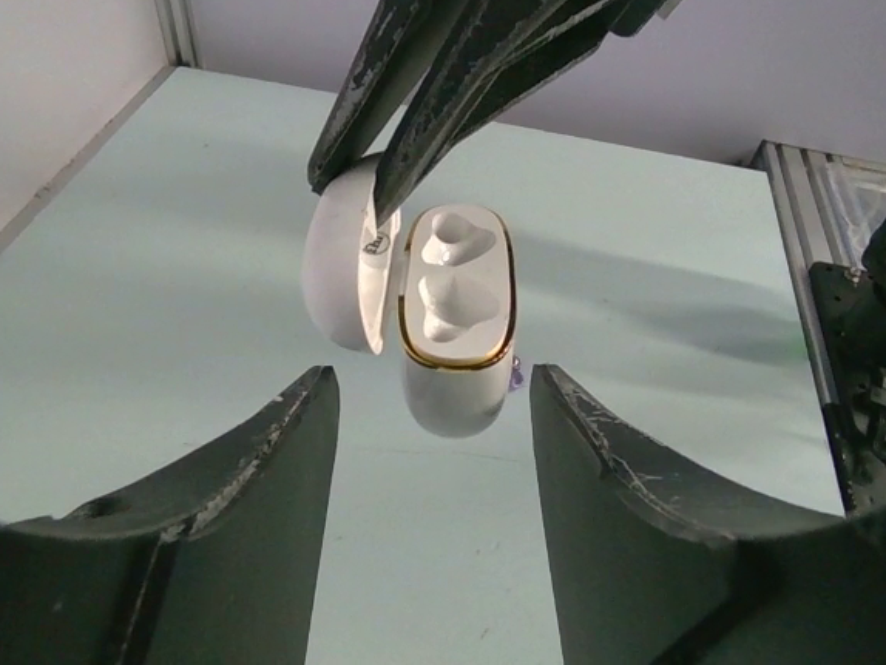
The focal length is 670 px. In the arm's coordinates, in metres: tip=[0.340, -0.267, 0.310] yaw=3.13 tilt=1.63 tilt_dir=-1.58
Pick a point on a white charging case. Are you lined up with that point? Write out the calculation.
White charging case: pixel (451, 283)
Going straight down, the gripper lands at: (432, 380)
Error right in the picture ≈ 0.003 m
Error up in the picture ≈ 0.008 m
Picture right, in the arm's axes = (cos(yaw), sin(yaw)) = (cos(3.13), sin(3.13)) = (-1.000, 0.012)
Picture up, in the arm's axes = (-sin(yaw), cos(yaw)) = (-0.012, -1.000)
Move = error right · picture right + error up · picture up = 0.003 · (-1.000, 0.012) + 0.008 · (-0.012, -1.000) = (-0.003, -0.008) m
Target = tip + move = (0.340, -0.267) + (-0.003, -0.008) = (0.337, -0.275) m
Length of the move = √((-0.003)² + (-0.008)²) = 0.009 m
Lined up (within 0.02 m)? 0.009 < 0.02, so yes
